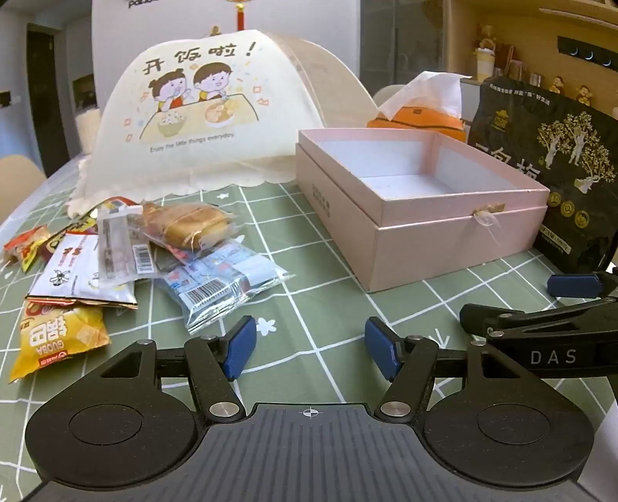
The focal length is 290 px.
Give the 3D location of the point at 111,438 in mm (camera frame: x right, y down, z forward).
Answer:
(-42, 40, 41)

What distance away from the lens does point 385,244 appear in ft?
0.562

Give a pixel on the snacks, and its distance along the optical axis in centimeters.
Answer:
(141, 255), 18.8 centimeters

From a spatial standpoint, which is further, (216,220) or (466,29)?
(466,29)

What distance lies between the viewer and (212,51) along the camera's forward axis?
1.125 feet

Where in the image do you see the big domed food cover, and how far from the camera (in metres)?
(200, 115), 0.339 metres

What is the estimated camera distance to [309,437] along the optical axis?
5.1 cm

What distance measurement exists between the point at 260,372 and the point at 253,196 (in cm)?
21.9

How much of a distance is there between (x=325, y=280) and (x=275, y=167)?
0.666 ft

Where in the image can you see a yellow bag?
[56,336]

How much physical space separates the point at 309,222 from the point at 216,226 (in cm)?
9.0

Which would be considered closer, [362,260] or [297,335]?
[297,335]

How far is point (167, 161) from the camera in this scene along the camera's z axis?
0.336 meters

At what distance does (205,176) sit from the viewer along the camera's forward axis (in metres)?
0.343

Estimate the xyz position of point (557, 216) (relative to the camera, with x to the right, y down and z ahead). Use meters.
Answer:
(0.239, -0.035, 0.202)

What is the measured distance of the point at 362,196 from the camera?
0.179 m

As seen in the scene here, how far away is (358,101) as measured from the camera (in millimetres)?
613

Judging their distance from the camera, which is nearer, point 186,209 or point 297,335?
point 297,335

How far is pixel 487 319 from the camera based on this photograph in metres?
0.142

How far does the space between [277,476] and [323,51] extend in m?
0.705
